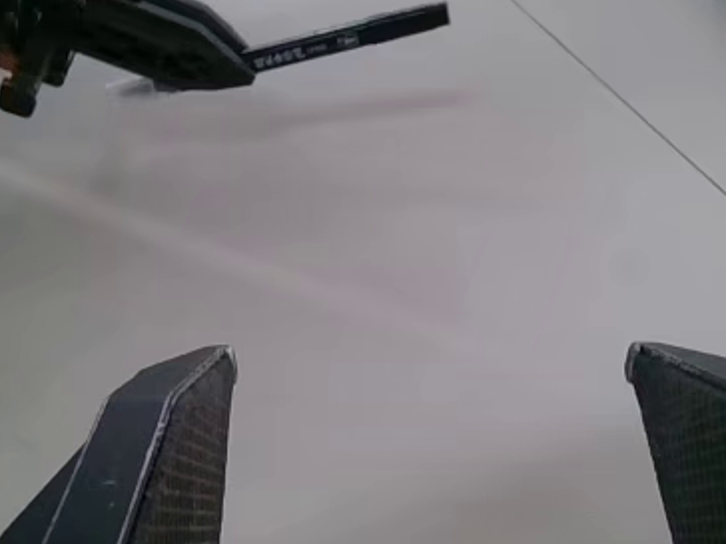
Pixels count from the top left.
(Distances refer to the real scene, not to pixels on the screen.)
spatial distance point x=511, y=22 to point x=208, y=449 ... 43 cm
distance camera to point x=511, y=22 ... 47 cm
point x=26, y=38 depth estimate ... 30 cm
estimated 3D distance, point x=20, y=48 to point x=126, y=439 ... 28 cm
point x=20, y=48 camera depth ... 31 cm
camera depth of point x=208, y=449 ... 8 cm
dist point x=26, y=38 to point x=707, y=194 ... 29 cm
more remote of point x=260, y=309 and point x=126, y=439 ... point x=260, y=309
